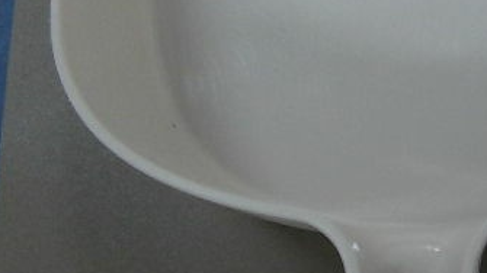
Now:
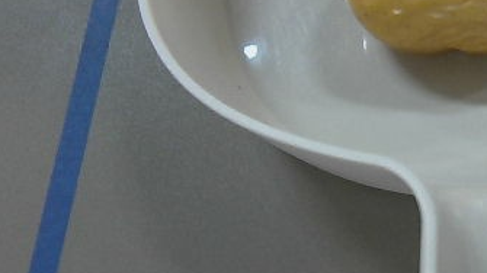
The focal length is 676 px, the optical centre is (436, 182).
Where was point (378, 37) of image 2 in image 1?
moved
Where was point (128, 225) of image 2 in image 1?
out of view
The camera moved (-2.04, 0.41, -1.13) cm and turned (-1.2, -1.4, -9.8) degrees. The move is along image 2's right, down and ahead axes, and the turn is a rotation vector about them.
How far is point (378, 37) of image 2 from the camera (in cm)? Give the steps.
Same point in image 1: it moved, so can't triangulate
Depth ~ 22.0 cm
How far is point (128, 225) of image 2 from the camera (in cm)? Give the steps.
Same point in image 1: out of view, so can't triangulate
Depth ~ 23.4 cm
